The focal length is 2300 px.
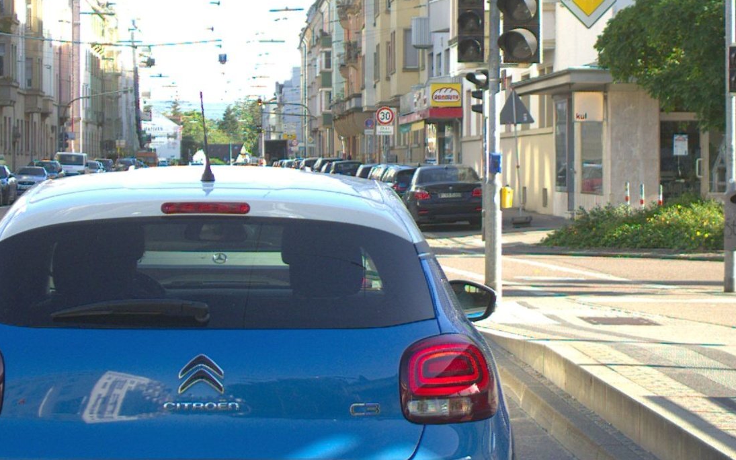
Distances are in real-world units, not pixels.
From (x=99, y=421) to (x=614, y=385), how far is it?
6.99m

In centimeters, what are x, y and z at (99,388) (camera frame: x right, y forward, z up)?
(-68, 586, -40)

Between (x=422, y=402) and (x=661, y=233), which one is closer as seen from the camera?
(x=422, y=402)

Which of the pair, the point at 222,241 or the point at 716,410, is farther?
the point at 716,410

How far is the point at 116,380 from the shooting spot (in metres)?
5.90

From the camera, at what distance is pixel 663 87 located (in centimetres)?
4836

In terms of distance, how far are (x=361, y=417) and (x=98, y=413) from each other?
673mm

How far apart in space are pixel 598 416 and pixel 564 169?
46.8 m

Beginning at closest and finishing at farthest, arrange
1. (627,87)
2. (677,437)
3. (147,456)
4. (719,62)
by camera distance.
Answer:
(147,456) → (677,437) → (719,62) → (627,87)

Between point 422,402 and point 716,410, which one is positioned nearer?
point 422,402

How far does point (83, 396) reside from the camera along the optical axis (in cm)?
583

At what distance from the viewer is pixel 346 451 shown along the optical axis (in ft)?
19.2

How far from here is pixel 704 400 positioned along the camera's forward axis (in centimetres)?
1159

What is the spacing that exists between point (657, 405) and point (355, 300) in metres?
5.52

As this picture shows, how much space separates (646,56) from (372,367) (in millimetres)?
35910

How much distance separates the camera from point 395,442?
590cm

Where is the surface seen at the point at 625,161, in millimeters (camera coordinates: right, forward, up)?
(5488, 49329, 1458)

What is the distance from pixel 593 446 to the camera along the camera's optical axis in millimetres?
11603

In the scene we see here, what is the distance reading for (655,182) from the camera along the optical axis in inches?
1908

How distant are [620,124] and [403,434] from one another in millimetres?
43727

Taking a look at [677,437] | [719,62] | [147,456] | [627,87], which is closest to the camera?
[147,456]

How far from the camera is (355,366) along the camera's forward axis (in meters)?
5.95

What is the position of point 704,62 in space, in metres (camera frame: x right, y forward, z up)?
(5.73, 39.49, 2.83)
